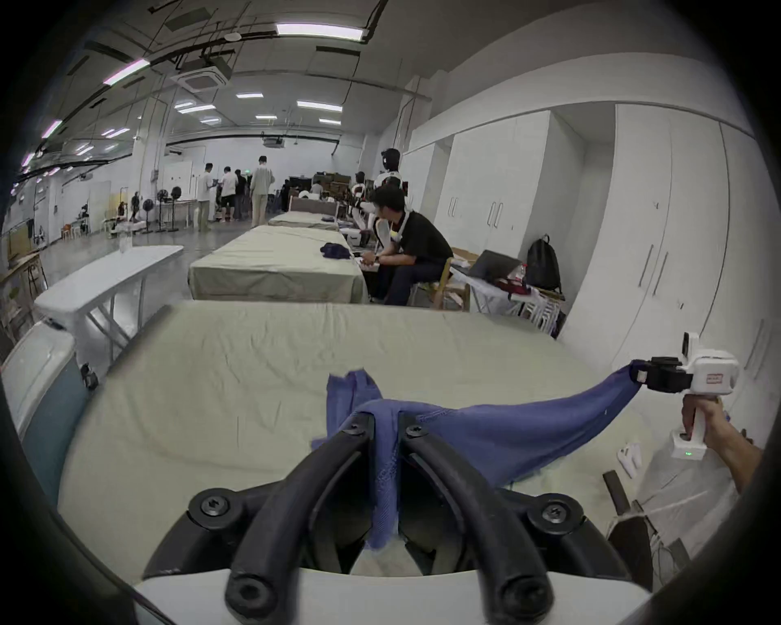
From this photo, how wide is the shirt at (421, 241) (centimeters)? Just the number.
41
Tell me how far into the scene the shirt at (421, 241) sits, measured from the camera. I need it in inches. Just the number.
61
